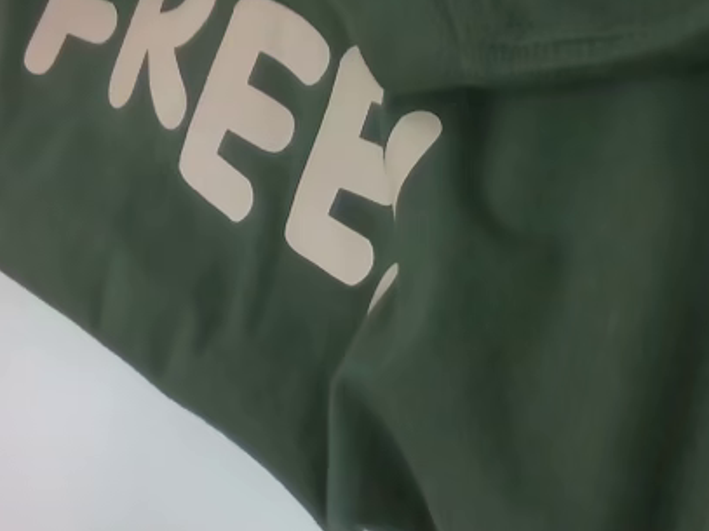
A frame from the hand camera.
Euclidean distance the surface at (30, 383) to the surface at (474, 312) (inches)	7
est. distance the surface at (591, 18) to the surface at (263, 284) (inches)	4
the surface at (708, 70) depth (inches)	8
